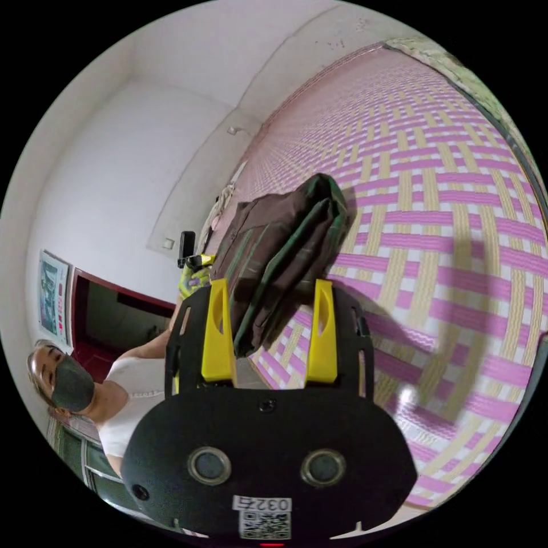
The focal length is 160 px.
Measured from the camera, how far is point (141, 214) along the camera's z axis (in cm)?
115.5

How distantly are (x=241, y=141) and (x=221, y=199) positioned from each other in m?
0.98

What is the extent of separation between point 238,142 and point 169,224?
1.20 metres

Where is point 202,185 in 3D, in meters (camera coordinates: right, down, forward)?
(-0.717, -0.970, 1.379)

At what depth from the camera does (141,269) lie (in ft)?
4.16

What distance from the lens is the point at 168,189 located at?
1226mm

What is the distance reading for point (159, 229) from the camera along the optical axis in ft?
4.21

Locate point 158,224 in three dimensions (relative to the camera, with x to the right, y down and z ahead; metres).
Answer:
(-1.102, -0.543, 1.262)

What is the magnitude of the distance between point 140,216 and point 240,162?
1178mm

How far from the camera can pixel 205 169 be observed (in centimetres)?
134.9

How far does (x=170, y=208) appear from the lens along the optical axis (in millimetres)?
1284

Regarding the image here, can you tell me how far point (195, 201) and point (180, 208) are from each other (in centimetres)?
16.5

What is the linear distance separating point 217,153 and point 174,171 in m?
0.50

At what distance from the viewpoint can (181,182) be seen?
126.7cm

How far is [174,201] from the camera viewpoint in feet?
4.22

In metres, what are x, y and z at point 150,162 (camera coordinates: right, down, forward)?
(-1.203, -1.165, 1.044)

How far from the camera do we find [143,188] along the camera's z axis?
42.92 inches
